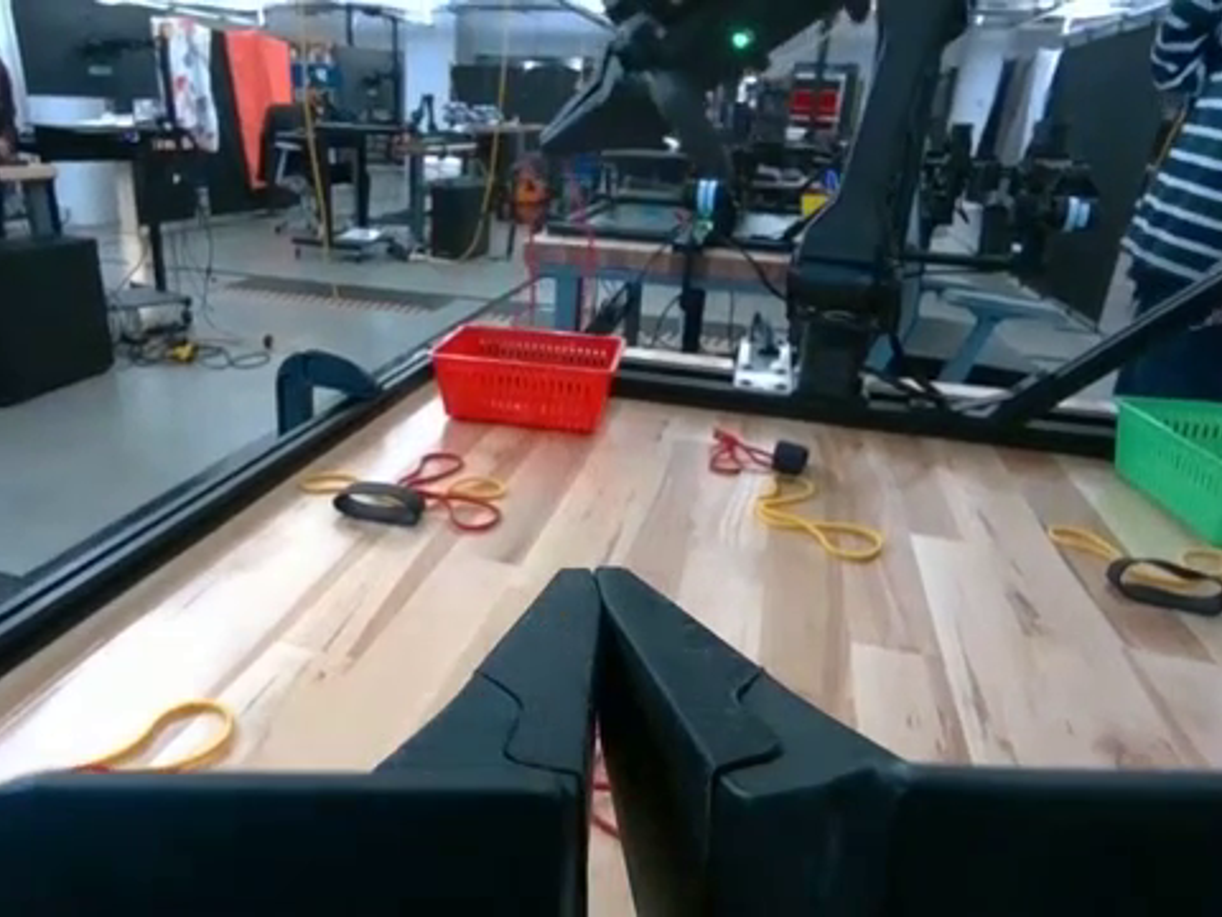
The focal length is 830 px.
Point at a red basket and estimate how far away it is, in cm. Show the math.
Location: (523, 378)
Opposite edges: (437, 368), (609, 386)
Size in pixels = √((609 − 437)² + (386 − 368)²) = 173 px
Real size ≈ 13.9 cm
Depth = focal length × real size ÷ size in pixels = 830 × 13.9 ÷ 173 = 66.7 cm
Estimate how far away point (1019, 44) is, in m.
4.309
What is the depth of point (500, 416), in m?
0.674
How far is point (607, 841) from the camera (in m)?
0.291
